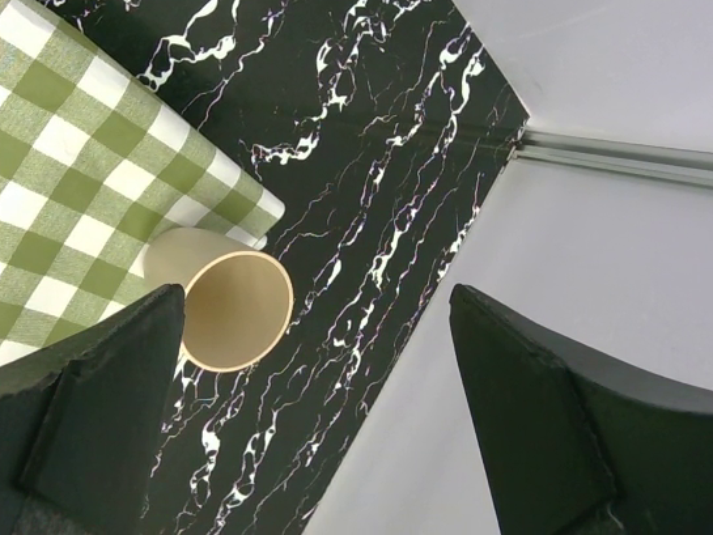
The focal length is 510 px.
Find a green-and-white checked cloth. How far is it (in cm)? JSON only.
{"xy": [43, 165], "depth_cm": 31.6}
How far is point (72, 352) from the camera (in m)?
0.094
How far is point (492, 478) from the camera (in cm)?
11.4
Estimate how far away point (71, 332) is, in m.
0.361
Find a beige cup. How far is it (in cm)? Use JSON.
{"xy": [238, 289], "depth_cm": 36.0}
